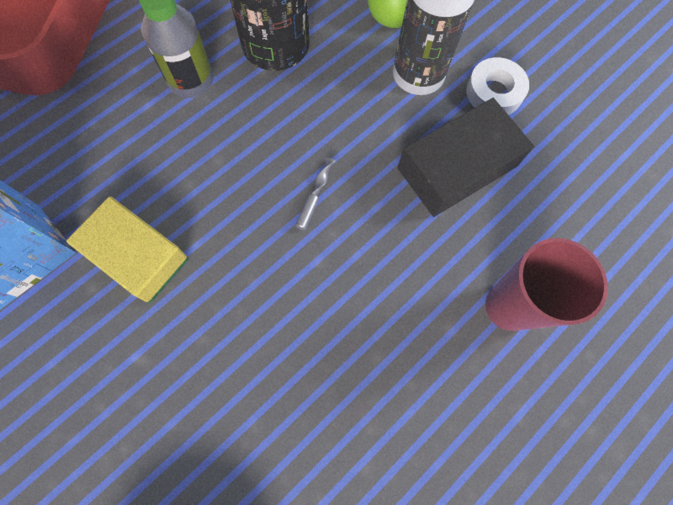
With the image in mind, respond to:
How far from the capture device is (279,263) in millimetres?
470

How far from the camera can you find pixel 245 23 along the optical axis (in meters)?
0.47

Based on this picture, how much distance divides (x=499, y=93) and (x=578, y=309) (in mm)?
259

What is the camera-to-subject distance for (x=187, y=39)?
45.3cm

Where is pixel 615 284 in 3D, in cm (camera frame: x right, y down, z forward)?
(28.2, 3.3, 47.1)

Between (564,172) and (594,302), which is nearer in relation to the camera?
(594,302)

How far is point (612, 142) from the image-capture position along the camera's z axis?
1.705 ft

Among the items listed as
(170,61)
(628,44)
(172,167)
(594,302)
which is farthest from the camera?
(628,44)

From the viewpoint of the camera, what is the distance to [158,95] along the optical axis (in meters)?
0.53

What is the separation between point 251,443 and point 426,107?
15.56 inches

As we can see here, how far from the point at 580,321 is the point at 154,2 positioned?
1.478 ft

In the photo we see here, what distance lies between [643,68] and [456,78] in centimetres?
22.4

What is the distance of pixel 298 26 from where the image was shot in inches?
19.12

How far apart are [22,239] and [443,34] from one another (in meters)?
0.42

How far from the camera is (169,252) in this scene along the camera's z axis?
43.2 cm

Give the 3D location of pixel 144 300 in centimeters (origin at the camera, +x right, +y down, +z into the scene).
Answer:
(-18.2, 4.6, 44.3)

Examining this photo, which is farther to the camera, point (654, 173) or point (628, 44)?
point (628, 44)

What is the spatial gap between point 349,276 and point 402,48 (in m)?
0.24

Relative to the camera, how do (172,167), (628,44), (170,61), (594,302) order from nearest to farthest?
(594,302)
(170,61)
(172,167)
(628,44)

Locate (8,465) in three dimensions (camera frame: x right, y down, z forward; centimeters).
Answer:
(-28.8, 18.7, 41.0)

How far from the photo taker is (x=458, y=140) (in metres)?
0.47

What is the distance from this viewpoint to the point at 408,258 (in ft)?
1.56
